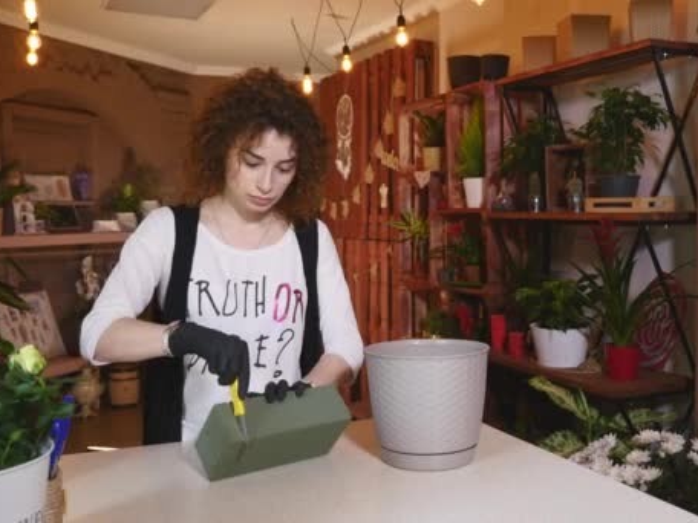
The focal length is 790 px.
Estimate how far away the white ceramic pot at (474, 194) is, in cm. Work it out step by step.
Edge pixels: (473, 176), (473, 208)
Actual size ≈ 14.8 cm
Size in the image = 208 - 176 = 32 px
Depth = focal length · actual size / size in the image = 790 · 14.8 / 32 = 365.4 cm
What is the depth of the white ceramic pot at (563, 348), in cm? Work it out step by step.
Edge pixels: (533, 344), (588, 344)
Actual size ≈ 21.4 cm
Size in the image = 588 - 533 = 55 px
Depth = focal length · actual size / size in the image = 790 · 21.4 / 55 = 307.4 cm
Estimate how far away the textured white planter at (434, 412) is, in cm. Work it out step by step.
Edge pixels: (426, 338), (426, 470)
Actual size ≈ 20.8 cm
Size in the image = 470 - 338 = 132 px
Depth = focal length · actual size / size in the image = 790 · 20.8 / 132 = 124.5 cm
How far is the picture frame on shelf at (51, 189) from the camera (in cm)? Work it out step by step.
Edge pixels: (24, 180), (70, 180)
Actual size ≈ 33.7 cm
Size in the image = 70 - 24 = 46 px
Depth = focal length · actual size / size in the image = 790 · 33.7 / 46 = 578.8 cm
